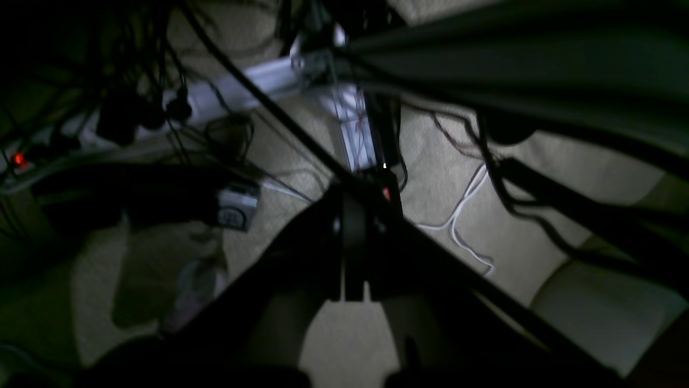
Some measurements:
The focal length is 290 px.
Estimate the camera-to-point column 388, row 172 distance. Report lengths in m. 0.620 metres
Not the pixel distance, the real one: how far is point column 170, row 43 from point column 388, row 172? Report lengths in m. 0.433 metres
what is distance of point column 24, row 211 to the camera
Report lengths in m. 0.494 metres
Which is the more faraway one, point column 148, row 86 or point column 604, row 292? Point column 604, row 292
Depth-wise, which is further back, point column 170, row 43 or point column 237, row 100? Point column 237, row 100
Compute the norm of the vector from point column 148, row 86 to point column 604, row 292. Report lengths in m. 1.405 metres
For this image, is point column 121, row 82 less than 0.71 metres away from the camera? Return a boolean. True
